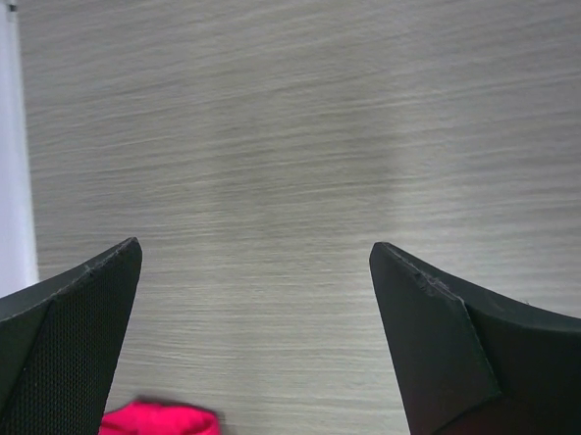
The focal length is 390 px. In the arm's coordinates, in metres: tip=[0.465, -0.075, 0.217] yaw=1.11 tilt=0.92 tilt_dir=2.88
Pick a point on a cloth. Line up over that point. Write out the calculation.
Cloth: pixel (139, 417)
Spot straight below the gripper: (320, 226)
Gap right in the image ≈ -0.181 m
Gap up in the image ≈ -0.194 m
Image right, in the arm's axes = (cos(yaw), sin(yaw)) = (cos(1.11), sin(1.11)) = (0.445, 0.896)
Image up, in the arm's axes = (-sin(yaw), cos(yaw)) = (-0.896, 0.445)
Move = gap right * image right + gap up * image up = -0.181 * (0.445, 0.896) + (-0.194) * (-0.896, 0.445) = (0.093, -0.249) m
Target = tip + move = (0.465, -0.075) + (0.093, -0.249) = (0.558, -0.324) m
Length of the move = sqrt(0.093^2 + (-0.249)^2) = 0.266 m
Lined up already (within 0.02 m)? 0.266 >= 0.02, so no
